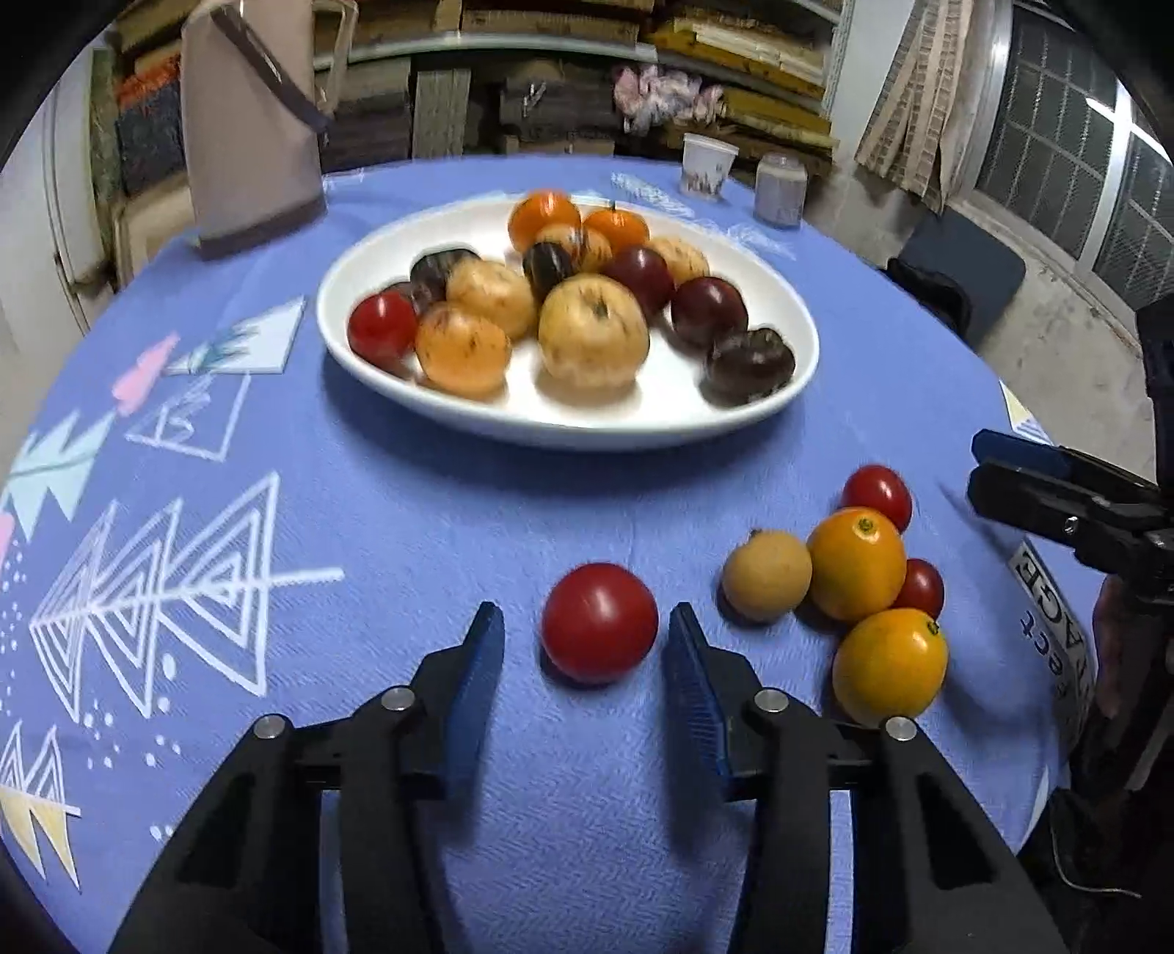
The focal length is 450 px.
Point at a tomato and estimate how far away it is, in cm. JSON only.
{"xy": [600, 622], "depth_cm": 10.6}
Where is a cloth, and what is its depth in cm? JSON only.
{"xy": [412, 514], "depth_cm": 14.8}
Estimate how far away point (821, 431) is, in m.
0.206
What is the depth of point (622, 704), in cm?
11.7
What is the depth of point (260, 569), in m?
0.125
